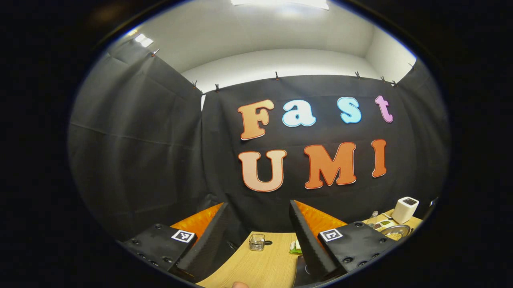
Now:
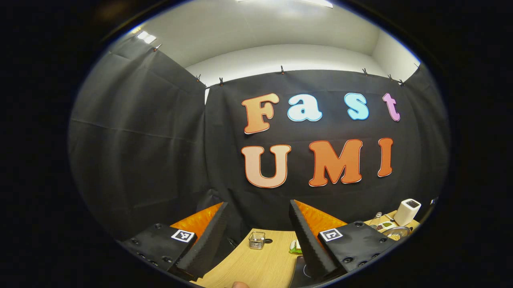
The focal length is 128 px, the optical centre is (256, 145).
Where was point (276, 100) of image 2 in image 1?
[271, 106]
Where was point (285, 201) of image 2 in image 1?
[283, 203]
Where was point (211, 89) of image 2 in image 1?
[207, 96]
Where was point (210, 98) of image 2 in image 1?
[206, 105]
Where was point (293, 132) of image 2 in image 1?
[288, 137]
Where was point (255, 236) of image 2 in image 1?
[255, 238]
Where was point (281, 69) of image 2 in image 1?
[276, 74]
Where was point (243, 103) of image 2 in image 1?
[238, 109]
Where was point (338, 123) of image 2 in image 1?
[332, 127]
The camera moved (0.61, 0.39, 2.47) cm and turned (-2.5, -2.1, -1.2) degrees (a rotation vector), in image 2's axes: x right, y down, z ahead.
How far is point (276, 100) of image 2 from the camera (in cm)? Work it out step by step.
Same point in image 1: (271, 106)
Lens distortion: too large to triangulate
Depth by eye ≈ 80.4 cm
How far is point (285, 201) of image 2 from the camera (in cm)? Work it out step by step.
Same point in image 1: (283, 203)
Lens distortion: too large to triangulate
Depth by eye ≈ 70.1 cm
